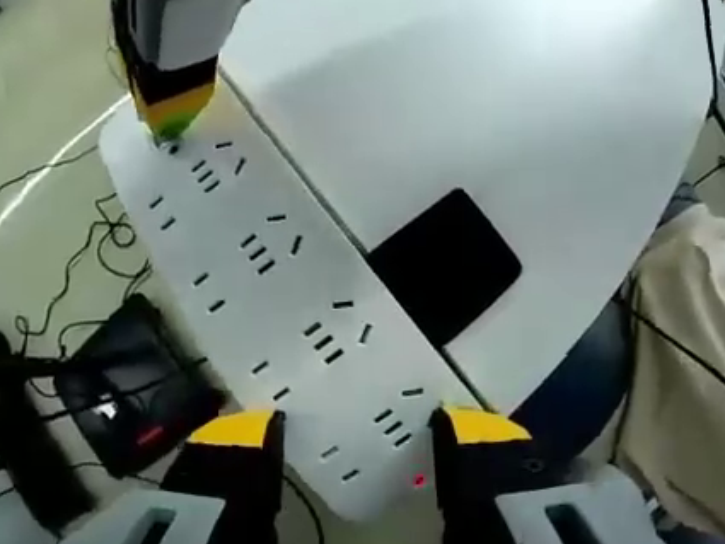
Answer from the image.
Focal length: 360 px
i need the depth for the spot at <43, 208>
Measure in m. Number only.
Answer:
0.844
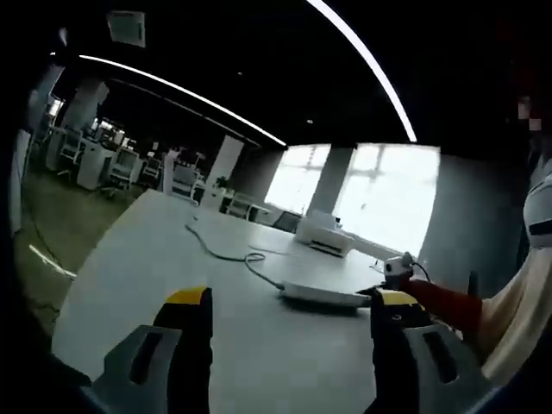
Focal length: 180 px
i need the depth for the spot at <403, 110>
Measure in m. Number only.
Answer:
1.664
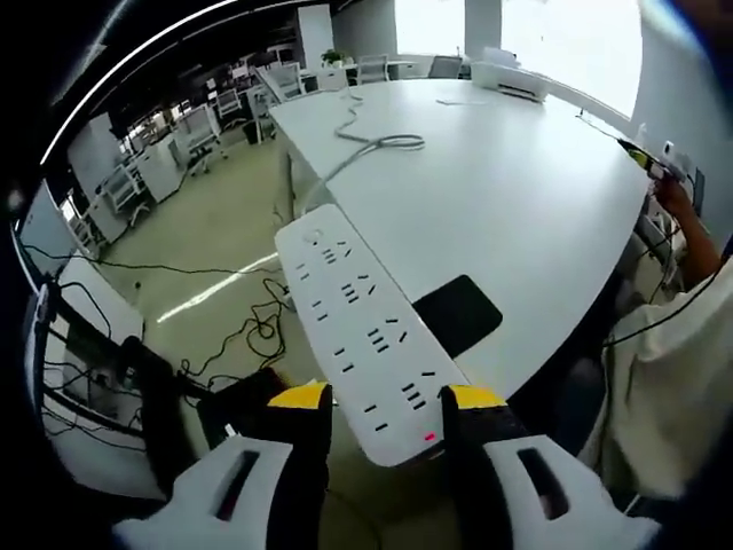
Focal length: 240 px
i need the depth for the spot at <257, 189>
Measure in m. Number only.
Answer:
1.781
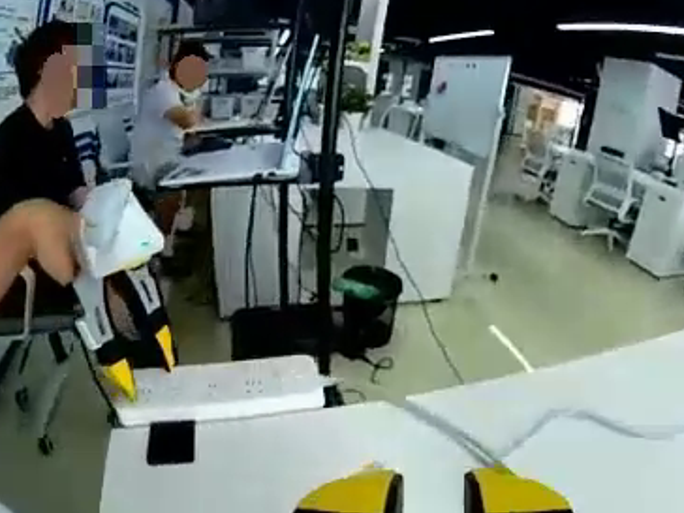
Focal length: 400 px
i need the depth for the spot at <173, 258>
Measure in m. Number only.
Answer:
2.504
